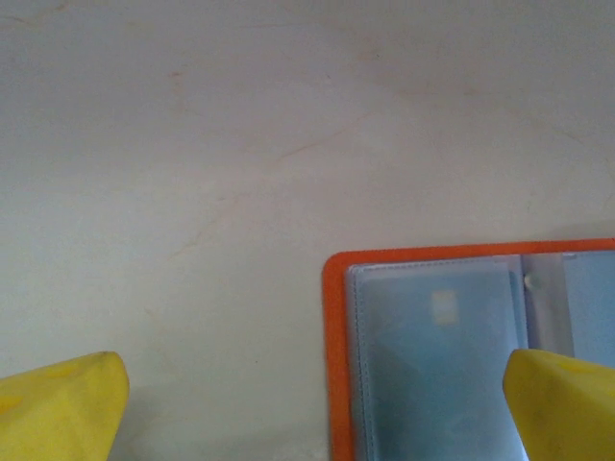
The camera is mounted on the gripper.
Tell me how far into the scene the table at pixel (241, 144) sits, measured from the camera.
Answer:
12.7 cm
Tell me how far into the scene the spot at pixel (465, 273) sits, measured from the camera.
Answer:
12.7 cm
Tell me how far into the scene the spot at pixel (595, 290) sits, measured from the camera.
Answer:
13.2 cm
Tell me how far into the scene the spot at pixel (260, 93) sits, measured from the camera.
Answer:
13.0 cm
Tell me how far into the scene the spot at pixel (543, 277) sits, measured from the camera.
Answer:
13.0 cm
Tell me how far into the scene the spot at pixel (88, 337) sits, measured from the camera.
Answer:
11.5 cm
